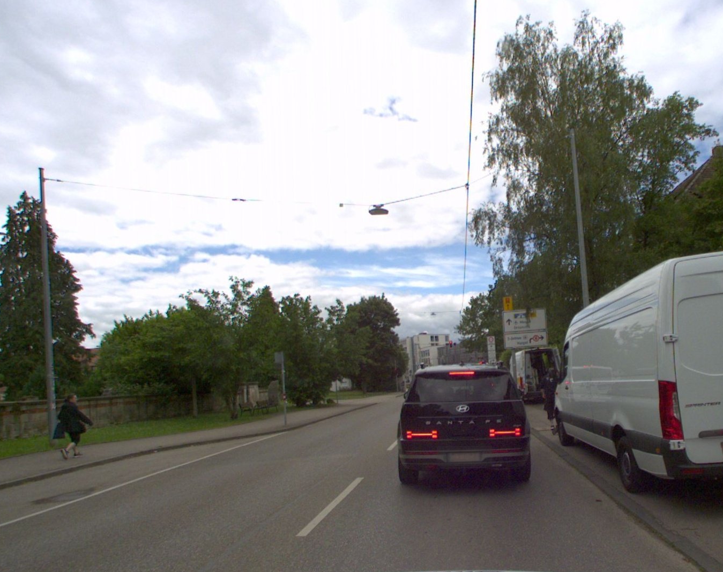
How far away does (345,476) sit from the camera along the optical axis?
802 centimetres

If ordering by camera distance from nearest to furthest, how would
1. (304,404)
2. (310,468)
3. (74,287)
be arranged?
1. (310,468)
2. (304,404)
3. (74,287)

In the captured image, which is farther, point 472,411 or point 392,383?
point 392,383

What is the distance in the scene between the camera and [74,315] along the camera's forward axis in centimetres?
5235

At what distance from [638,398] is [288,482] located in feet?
17.2

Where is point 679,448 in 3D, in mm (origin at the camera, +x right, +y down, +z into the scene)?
(3081, 1513, 4425)

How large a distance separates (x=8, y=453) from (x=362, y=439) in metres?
9.63

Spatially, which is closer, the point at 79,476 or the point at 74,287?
the point at 79,476

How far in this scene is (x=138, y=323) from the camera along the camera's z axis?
1358 inches

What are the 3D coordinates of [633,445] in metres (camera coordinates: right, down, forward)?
(3.14, 1.77, 5.37)

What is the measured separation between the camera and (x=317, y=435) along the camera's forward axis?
1616cm

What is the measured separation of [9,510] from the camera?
336 inches

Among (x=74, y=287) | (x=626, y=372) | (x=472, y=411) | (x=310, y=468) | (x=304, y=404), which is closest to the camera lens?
(x=626, y=372)

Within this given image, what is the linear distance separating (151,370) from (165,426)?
472cm

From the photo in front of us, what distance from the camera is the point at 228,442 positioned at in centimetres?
1696

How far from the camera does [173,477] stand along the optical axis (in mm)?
9965

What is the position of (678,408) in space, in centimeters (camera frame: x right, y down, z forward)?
(307, 113, 448)

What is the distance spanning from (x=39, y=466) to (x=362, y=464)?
854 cm

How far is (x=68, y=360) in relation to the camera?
5406cm

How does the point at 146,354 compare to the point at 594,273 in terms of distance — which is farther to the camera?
the point at 146,354

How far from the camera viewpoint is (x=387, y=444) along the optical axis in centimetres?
1154

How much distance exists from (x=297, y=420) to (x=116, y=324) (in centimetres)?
1640

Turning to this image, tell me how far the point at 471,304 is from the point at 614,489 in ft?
192
